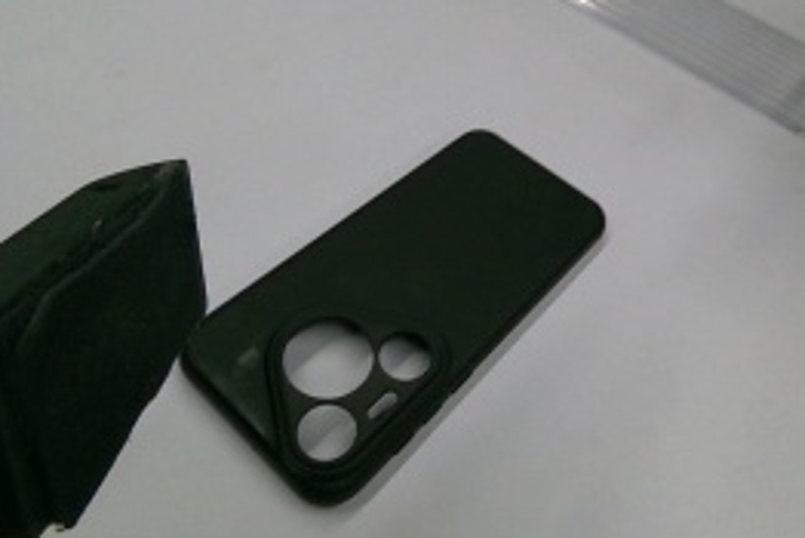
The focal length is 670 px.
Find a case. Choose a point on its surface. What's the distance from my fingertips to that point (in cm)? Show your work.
Where the fingertips would meet: pixel (539, 229), depth ≈ 11.4 cm
Case: pixel (400, 305), depth ≈ 24.1 cm
Ahead = object depth - fingertip depth = 24.1 - 11.4 = 12.7 cm
Right of the fingertips ≈ -3.9 cm
Down from the fingertips ≈ 3.6 cm
Straight-line distance = √(ahead² + right² + down²) = √(12.7² + (-3.9)² + 3.6²) = 13.8 cm
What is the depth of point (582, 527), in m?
0.208
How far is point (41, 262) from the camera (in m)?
0.063
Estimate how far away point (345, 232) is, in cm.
25.7
